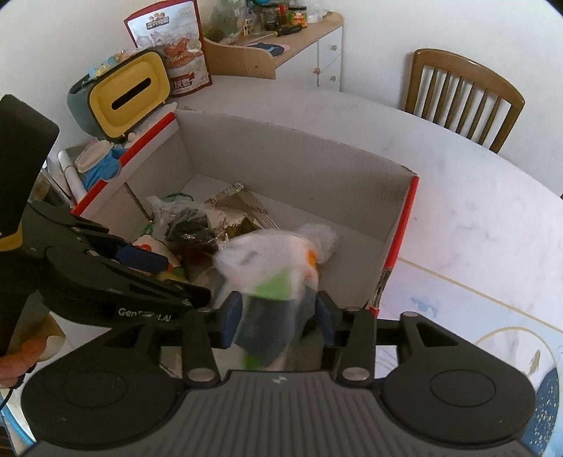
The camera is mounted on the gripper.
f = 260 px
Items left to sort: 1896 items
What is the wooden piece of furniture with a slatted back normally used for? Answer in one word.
Sitting
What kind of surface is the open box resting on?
A white tabletop
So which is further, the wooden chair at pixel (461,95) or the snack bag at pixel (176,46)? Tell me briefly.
It would be the wooden chair.
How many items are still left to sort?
1896 items
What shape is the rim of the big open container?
Rectangular
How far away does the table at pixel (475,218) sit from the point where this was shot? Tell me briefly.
It's about 285 mm away.
